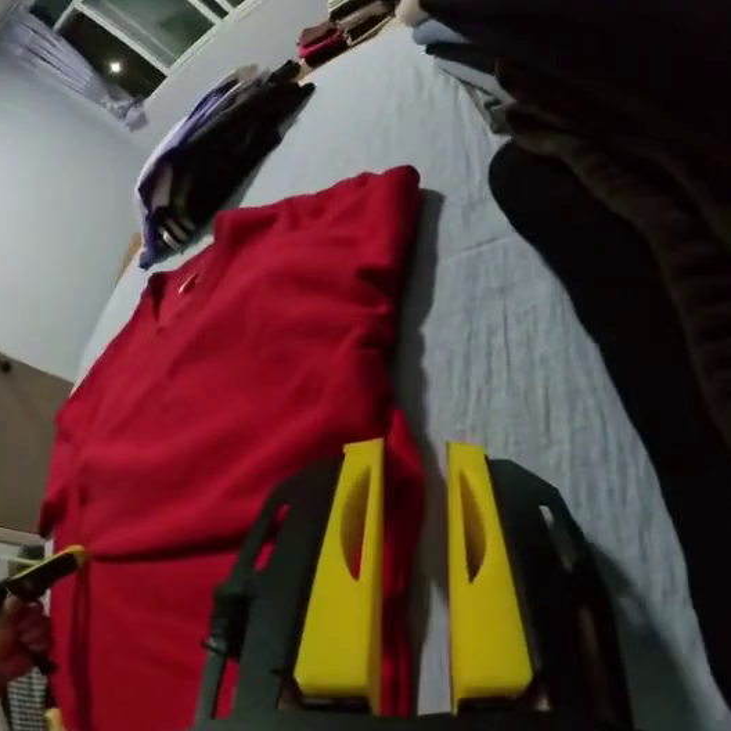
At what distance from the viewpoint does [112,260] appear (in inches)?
98.86

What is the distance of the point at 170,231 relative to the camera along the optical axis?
0.56 meters

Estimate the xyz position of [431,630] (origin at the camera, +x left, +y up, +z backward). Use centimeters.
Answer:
(-2.6, -11.2, -13.7)

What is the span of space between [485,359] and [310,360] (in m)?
0.10

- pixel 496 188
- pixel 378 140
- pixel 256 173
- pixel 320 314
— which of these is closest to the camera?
pixel 496 188

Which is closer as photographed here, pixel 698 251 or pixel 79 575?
pixel 698 251

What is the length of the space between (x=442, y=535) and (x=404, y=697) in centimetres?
7.5

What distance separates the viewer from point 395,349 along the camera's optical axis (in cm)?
22.2

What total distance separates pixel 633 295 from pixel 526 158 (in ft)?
0.30

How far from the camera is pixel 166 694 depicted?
205mm

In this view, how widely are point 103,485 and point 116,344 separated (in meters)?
0.27

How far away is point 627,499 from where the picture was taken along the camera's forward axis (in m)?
0.12

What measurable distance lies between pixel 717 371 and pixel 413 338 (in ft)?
0.53

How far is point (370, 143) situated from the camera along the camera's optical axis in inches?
14.56

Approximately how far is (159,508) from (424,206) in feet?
1.02

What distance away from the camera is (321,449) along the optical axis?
7.40 inches

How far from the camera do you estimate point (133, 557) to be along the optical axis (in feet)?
0.96

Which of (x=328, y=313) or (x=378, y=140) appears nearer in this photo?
(x=328, y=313)

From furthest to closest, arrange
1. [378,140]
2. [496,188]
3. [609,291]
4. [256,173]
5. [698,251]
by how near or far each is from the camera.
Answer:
[256,173], [378,140], [496,188], [609,291], [698,251]

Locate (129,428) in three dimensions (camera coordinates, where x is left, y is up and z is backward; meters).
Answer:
(0.265, -0.055, -0.390)

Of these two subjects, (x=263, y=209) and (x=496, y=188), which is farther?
(x=263, y=209)

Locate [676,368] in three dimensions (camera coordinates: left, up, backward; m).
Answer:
(-0.083, 0.004, -0.084)

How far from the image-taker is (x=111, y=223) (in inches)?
107.30
